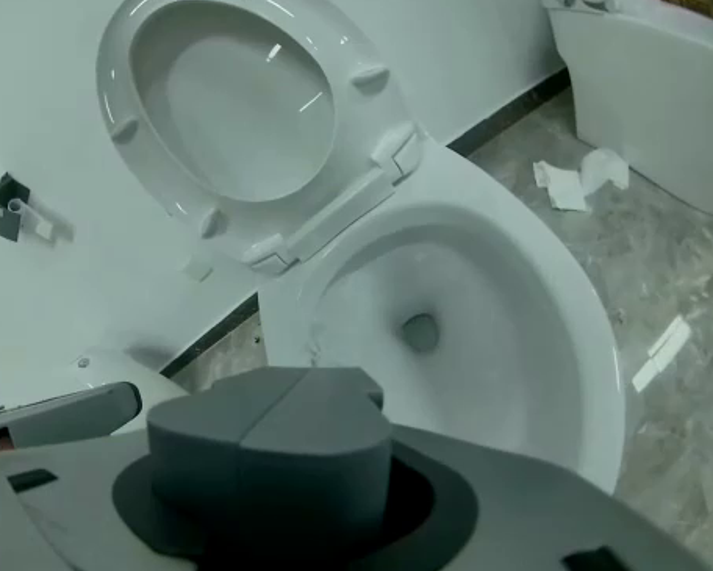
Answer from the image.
Q: Tell me the distance between the camera and the point at <183, 276>. Tell me briefly.
A: Approximately 0.722 metres.
Q: Tell me the distance between the camera and the point at <114, 335>. Tell me briefly.
A: Approximately 0.750 metres.
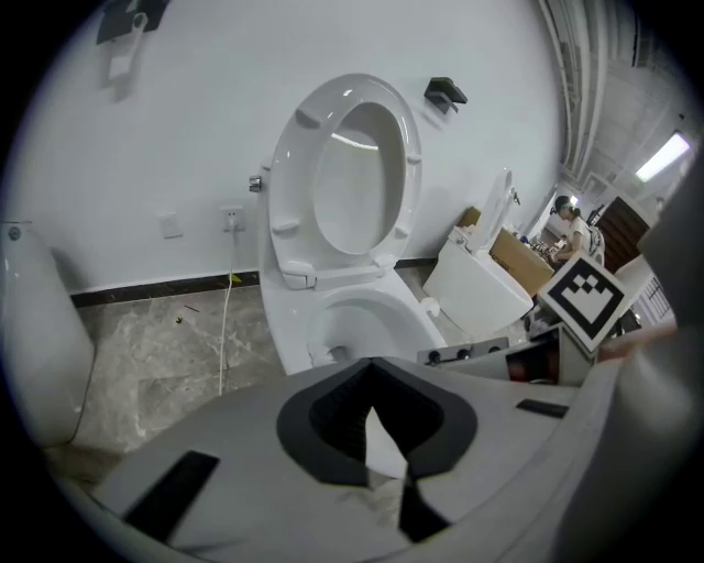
Q: Tell me the distance between the camera and the point at <224, 272>. Tell me briefly.
A: Approximately 0.607 metres.
Q: Tell me the distance between the camera and the point at <430, 188>. Tell me briefly.
A: Approximately 0.864 metres.
